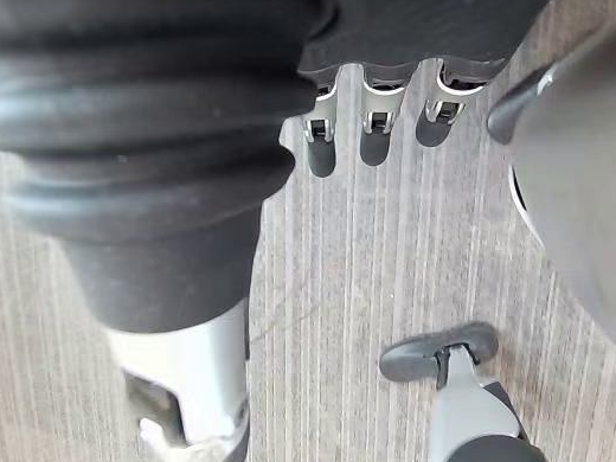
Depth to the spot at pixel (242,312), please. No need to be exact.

11 centimeters.

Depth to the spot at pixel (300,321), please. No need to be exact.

66 centimeters.

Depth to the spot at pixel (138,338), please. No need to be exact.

10 centimeters.

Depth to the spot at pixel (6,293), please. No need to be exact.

79 centimeters.

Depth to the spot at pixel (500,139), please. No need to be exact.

54 centimeters.

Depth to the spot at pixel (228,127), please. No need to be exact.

6 centimeters.

